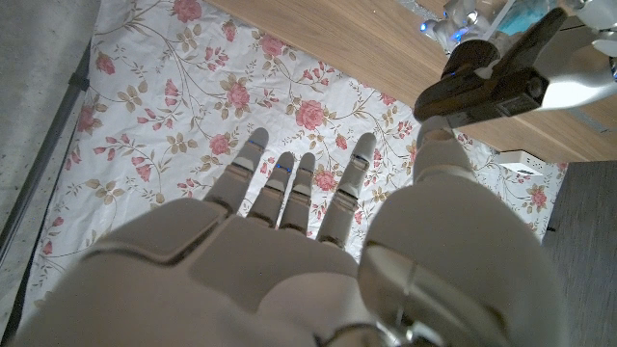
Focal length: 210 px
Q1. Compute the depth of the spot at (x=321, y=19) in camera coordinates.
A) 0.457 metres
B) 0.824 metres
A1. A)

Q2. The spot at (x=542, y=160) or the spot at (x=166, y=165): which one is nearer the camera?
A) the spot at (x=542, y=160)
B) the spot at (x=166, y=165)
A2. B)

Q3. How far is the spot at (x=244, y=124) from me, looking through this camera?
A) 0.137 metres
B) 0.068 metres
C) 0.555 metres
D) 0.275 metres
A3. C)

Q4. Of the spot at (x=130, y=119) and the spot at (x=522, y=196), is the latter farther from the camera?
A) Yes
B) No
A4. A)

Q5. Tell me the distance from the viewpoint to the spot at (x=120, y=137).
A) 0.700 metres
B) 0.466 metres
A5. B)

